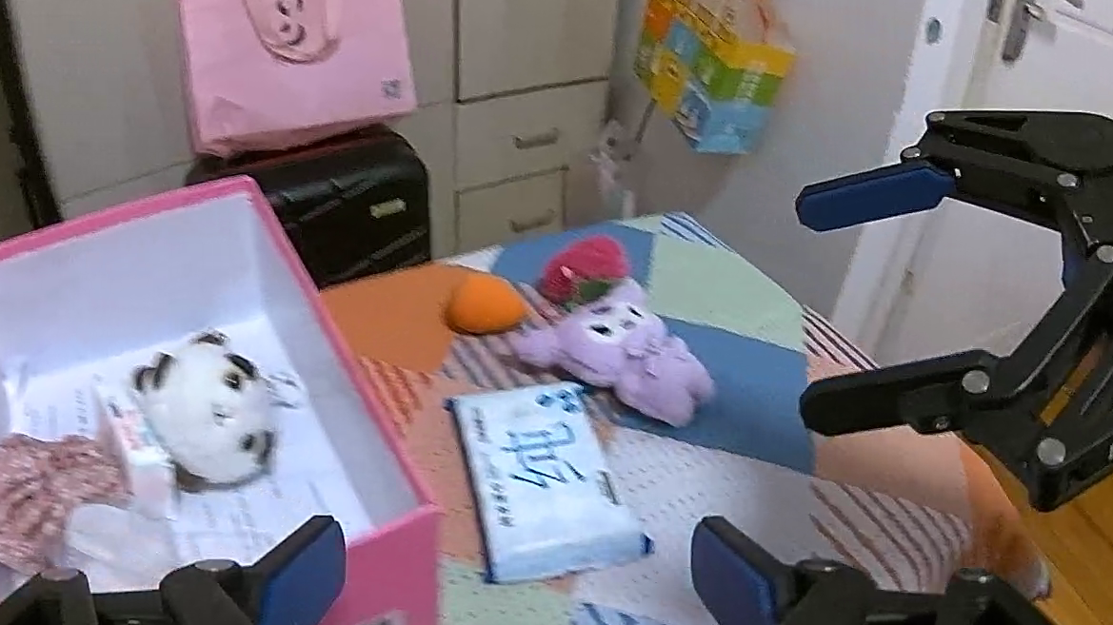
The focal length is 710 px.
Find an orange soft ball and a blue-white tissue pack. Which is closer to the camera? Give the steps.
Orange soft ball: at (485, 304), depth ≈ 46.9 cm
Blue-white tissue pack: at (551, 485), depth ≈ 36.9 cm
Compare the depths: 36.9 < 46.9
Closer: blue-white tissue pack
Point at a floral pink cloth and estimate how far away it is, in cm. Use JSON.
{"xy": [42, 495], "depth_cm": 28.6}
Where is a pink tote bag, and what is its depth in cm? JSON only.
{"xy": [294, 48], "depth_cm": 89.5}
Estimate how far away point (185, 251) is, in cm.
42.2
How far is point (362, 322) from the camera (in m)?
0.493
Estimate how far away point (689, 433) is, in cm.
42.5
